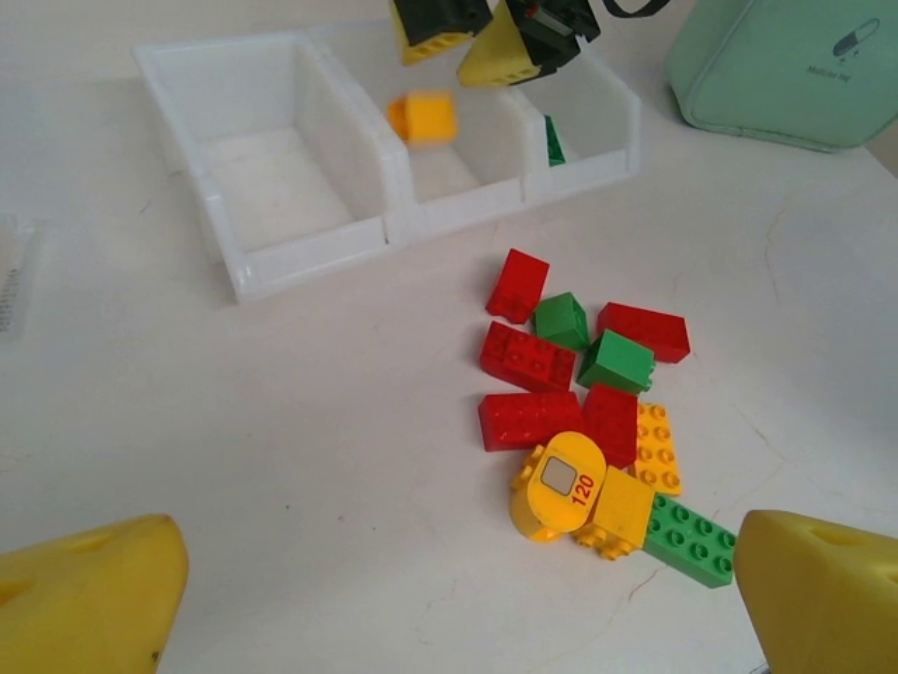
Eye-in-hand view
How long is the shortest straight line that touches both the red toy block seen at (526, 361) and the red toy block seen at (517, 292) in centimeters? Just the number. 1.9
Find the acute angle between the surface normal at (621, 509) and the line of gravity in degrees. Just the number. 1
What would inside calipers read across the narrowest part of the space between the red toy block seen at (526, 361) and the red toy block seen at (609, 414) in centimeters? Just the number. 1.3
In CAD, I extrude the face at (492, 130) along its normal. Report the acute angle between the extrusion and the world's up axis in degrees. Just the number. 90
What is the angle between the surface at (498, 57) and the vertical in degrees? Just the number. 20
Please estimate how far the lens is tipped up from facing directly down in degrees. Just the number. 34
